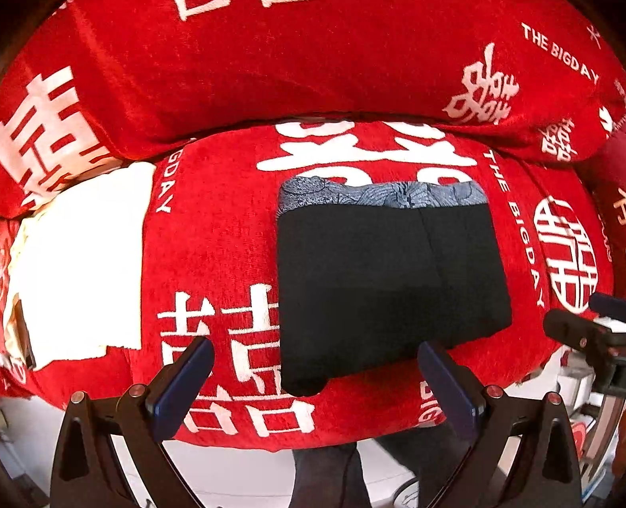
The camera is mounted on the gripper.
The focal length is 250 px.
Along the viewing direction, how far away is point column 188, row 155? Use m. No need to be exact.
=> ~0.35 metres.
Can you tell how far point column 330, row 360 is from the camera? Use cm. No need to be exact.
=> ~20 centimetres.
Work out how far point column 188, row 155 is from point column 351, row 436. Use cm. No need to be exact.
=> ~49 centimetres.
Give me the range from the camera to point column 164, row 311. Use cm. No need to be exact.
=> ~28 centimetres.
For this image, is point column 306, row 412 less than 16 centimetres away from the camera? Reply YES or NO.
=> NO.
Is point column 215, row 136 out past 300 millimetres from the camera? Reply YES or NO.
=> YES.
